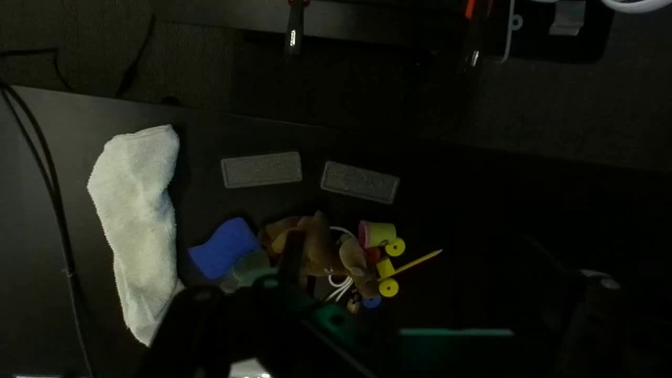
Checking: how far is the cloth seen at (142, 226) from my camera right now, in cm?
63.9 cm.
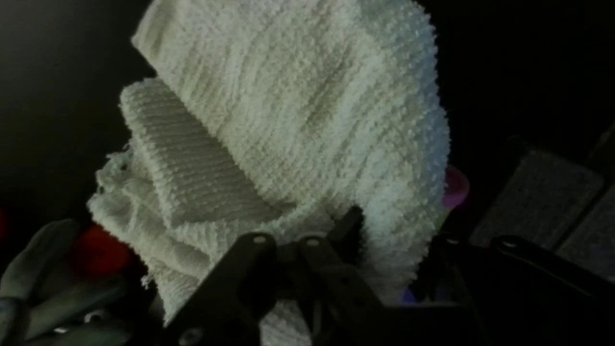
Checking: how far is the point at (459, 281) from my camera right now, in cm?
10.0 cm.
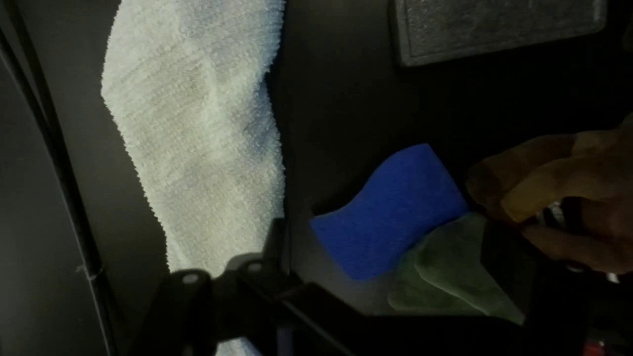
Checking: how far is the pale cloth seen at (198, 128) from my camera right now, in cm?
26.2 cm.
